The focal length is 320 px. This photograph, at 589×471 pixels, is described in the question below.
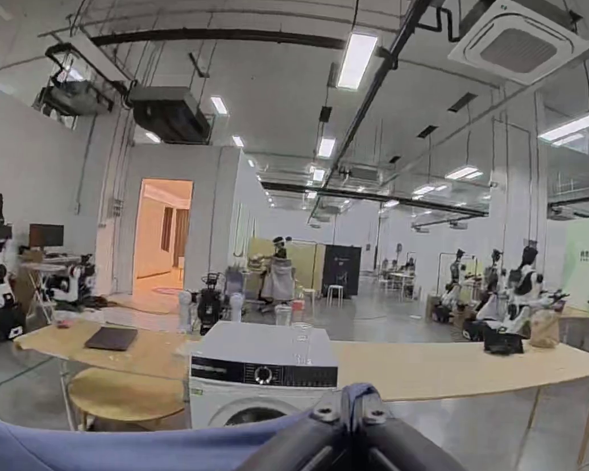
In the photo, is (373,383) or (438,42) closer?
(373,383)

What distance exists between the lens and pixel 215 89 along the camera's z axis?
25.924ft

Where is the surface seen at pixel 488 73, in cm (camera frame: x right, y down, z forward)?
(384.5, -346.2, 532.5)

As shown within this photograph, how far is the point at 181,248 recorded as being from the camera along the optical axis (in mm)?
6627

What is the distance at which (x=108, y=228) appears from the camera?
225.61 inches

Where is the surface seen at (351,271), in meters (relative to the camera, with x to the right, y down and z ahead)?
(1.429, 0.901, 8.010)

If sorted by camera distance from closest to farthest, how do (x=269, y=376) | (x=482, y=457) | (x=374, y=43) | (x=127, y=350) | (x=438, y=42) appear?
(x=269, y=376), (x=127, y=350), (x=482, y=457), (x=374, y=43), (x=438, y=42)

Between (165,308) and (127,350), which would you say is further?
(165,308)

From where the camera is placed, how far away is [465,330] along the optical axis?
469.8 centimetres

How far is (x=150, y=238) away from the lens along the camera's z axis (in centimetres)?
660.2

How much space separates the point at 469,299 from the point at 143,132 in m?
7.768

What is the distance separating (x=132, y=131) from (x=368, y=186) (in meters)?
6.299

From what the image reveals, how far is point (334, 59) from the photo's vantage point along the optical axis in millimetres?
6230

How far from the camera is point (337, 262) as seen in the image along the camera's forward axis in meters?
8.002

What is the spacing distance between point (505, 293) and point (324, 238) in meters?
5.008

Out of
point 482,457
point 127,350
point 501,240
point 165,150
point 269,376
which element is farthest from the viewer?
point 165,150

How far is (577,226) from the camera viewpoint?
11.915 ft

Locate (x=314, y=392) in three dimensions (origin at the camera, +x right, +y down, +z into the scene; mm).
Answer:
(63, 611, 1161)

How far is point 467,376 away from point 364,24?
4511 mm

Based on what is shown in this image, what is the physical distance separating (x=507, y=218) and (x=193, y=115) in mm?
6212

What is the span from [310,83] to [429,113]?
3.297 m

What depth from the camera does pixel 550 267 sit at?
5062 mm
